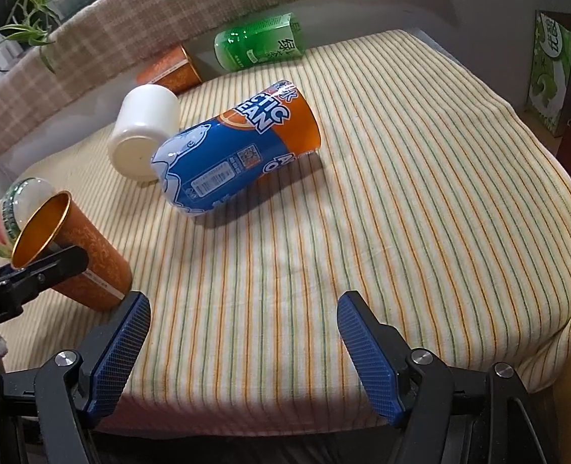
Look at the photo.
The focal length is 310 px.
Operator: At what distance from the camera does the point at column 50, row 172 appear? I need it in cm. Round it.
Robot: 41 cm.
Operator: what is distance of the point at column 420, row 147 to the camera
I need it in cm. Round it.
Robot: 23 cm.
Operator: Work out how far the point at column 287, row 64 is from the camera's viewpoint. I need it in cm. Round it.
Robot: 37 cm.
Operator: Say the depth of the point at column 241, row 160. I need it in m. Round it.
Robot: 0.21 m.
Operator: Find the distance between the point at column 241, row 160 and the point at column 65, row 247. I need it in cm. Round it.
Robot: 14 cm.
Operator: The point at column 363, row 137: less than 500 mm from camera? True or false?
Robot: True.
